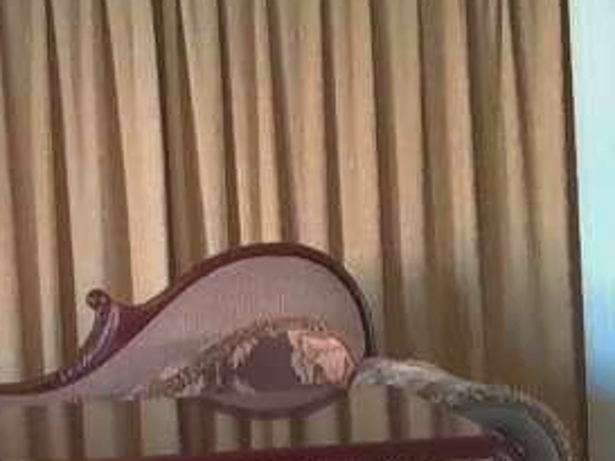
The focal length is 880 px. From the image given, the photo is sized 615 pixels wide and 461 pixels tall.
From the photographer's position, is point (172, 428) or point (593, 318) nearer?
point (172, 428)

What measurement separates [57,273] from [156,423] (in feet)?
6.575

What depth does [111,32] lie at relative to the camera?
313.8 centimetres

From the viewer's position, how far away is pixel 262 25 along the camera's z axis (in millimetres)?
3286

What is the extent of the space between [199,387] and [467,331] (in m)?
1.348

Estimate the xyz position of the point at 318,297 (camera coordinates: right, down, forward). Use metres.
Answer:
(0.027, 0.201, 2.641)

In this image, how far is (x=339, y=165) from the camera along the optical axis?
3315 mm

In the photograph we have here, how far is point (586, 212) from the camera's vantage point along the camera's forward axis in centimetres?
294.8

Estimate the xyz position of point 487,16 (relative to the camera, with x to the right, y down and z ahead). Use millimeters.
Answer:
(629, -765, 3454)

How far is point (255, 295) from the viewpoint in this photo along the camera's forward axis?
260.3 cm

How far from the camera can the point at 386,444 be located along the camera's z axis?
3.450 ft

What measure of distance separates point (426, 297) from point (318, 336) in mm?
1017

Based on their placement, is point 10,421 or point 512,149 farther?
point 512,149

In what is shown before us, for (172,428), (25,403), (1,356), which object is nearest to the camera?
(172,428)

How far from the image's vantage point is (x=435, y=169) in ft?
11.140

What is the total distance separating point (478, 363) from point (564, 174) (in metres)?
0.755

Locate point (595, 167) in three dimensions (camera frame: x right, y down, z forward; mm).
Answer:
(850, -181, 2900)

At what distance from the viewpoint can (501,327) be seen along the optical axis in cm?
340.2

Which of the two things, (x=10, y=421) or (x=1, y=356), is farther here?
(x=1, y=356)

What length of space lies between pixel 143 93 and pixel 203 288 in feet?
2.904

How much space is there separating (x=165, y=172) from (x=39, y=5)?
74.4 centimetres

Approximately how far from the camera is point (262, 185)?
10.705 feet

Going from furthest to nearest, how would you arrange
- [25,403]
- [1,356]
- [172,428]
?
1. [1,356]
2. [25,403]
3. [172,428]
